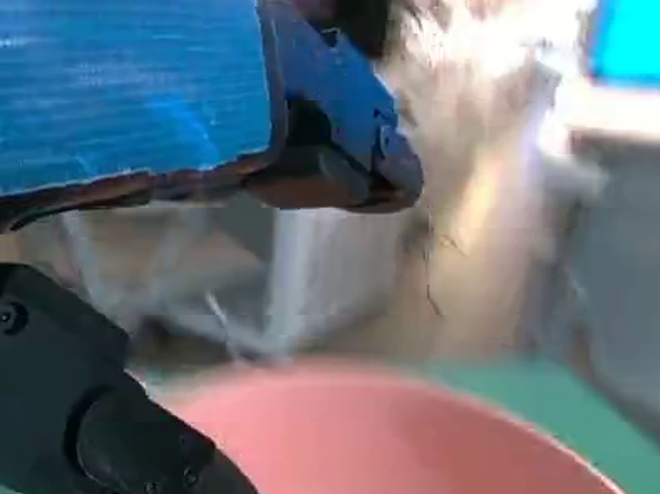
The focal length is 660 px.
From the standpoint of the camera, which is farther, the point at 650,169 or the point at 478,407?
the point at 650,169

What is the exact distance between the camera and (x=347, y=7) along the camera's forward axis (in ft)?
5.23

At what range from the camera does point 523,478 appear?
28.3 centimetres

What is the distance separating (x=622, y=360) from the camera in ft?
3.54

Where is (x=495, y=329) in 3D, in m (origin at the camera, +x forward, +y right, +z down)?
(1.783, 0.432, 0.219)

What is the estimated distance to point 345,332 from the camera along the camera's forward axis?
163.4 cm

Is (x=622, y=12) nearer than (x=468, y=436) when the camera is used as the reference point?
No

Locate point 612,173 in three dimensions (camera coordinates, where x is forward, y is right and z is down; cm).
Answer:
(98.0, 40.0, -10.4)

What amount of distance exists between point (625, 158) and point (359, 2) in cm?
84.0

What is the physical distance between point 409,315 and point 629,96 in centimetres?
78.0

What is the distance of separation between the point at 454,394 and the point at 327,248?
1167mm

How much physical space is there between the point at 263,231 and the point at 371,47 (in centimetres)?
58.9

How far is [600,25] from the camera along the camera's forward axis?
1.19m

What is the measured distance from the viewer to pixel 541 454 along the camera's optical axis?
28.0 centimetres

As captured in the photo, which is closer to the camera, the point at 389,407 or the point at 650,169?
the point at 389,407

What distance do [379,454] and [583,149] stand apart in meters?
0.82

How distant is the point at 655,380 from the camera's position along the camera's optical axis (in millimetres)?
1084

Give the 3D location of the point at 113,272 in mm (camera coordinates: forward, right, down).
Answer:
(1133, -385, 45)

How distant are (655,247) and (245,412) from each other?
0.89 meters

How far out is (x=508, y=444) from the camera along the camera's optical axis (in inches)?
11.37

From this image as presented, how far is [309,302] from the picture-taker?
57.40 inches

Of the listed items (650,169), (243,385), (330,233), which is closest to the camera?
(243,385)

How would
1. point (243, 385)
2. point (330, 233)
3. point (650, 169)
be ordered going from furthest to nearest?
point (330, 233) → point (650, 169) → point (243, 385)
